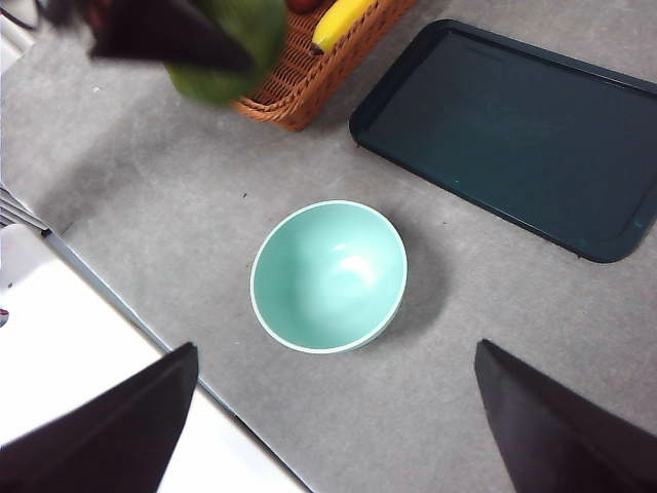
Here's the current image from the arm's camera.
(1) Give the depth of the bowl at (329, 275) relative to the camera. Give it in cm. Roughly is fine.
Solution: around 39 cm
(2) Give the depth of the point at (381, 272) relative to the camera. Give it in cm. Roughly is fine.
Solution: around 38 cm
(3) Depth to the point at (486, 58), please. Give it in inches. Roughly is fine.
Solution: around 17 in
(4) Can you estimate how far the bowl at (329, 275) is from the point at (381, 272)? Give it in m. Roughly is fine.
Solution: around 0.05 m
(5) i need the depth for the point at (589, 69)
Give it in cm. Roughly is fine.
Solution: around 40 cm
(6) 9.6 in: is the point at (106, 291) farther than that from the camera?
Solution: yes
